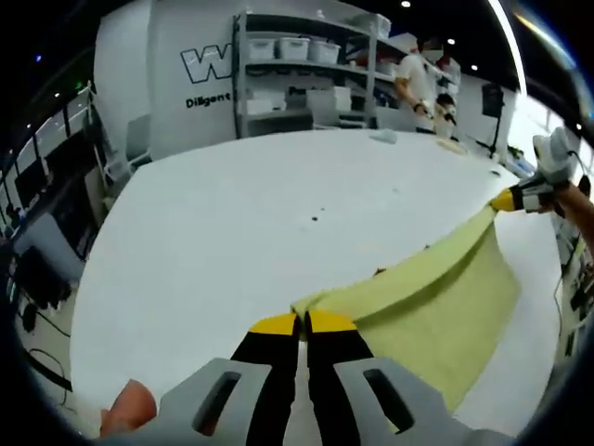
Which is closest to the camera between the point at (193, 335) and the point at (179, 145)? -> the point at (193, 335)
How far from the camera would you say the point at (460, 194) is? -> 44.2 cm
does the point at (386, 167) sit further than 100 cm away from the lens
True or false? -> false
